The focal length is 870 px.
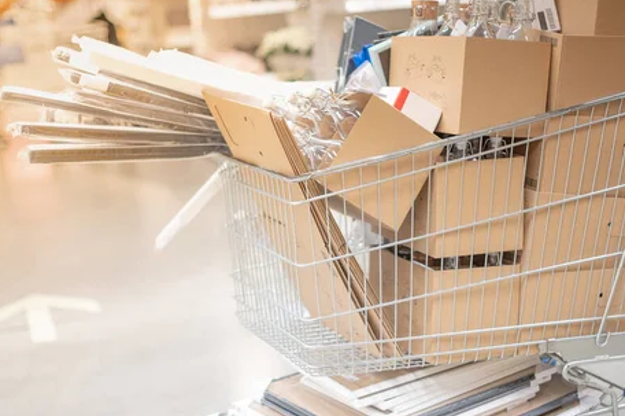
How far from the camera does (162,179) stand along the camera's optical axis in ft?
18.9

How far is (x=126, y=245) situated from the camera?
430 centimetres

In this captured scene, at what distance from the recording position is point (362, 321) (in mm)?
1774

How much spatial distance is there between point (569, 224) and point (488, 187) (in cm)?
20

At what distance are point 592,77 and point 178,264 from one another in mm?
2610

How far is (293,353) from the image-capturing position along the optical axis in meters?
1.82

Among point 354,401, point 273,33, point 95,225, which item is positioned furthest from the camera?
point 273,33

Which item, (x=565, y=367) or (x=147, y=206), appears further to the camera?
(x=147, y=206)

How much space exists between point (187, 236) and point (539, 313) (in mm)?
2782

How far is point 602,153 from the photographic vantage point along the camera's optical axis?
5.72ft

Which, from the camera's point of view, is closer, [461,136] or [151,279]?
[461,136]

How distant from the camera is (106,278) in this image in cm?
385

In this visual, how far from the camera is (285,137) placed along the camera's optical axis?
5.25 feet

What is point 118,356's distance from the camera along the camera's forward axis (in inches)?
121

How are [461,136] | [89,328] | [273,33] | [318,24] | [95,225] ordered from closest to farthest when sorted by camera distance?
[461,136] → [89,328] → [95,225] → [318,24] → [273,33]

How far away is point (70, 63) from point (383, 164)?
2.12 feet

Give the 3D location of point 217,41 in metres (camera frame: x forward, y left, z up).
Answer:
(7.65, 0.84, 1.47)

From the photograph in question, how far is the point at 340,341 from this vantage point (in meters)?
1.89

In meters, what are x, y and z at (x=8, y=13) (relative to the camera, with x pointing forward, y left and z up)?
(6.99, 2.47, 1.58)

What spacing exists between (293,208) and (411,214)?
0.24 metres

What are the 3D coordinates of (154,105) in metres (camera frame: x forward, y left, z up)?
(1.73, 0.32, 0.21)

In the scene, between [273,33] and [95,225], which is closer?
[95,225]

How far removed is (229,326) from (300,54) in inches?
158
